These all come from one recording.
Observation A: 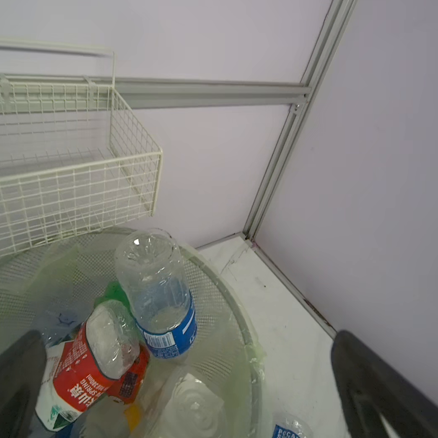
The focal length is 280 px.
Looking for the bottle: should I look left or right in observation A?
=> Left.
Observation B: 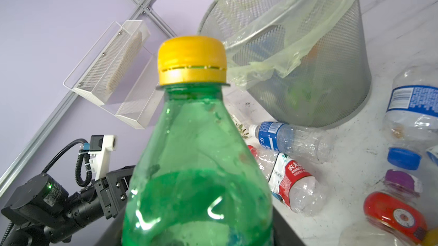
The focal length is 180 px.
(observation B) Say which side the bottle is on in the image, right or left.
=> Right.
